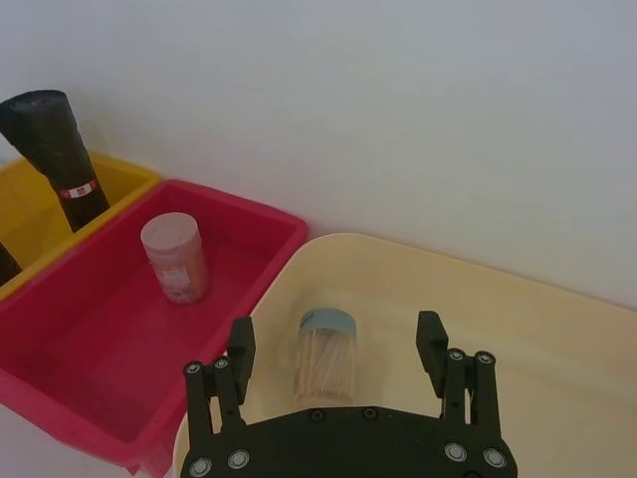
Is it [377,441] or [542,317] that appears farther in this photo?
[542,317]

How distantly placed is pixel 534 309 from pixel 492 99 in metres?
0.182

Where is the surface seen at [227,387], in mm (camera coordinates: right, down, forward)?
(-33, 52, 137)

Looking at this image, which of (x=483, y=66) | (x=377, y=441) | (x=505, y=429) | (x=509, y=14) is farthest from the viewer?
(x=505, y=429)

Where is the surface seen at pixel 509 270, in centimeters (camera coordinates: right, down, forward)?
(16.2, 2.7, 33.4)

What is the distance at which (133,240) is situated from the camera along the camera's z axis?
0.396 metres

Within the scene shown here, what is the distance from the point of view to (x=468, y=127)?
275mm

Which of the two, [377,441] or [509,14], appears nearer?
[377,441]

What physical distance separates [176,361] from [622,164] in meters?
0.367

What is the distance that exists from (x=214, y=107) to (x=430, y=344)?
0.292 metres

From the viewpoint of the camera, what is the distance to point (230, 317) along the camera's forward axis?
0.294m

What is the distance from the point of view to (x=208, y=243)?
44.2 cm

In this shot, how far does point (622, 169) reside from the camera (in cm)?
24.9

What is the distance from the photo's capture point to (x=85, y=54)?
14.86 inches

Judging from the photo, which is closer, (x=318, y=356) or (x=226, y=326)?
(x=226, y=326)

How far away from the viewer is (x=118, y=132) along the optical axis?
427 millimetres

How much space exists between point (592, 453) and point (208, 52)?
1.446 feet

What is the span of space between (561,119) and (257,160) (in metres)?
0.249

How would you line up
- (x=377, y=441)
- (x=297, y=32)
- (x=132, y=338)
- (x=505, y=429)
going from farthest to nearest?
(x=132, y=338)
(x=505, y=429)
(x=297, y=32)
(x=377, y=441)

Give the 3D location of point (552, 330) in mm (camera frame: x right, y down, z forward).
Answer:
(199, 78, 332)

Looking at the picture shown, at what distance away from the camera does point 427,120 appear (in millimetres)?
284

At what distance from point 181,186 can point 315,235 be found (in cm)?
15.3

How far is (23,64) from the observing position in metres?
0.421
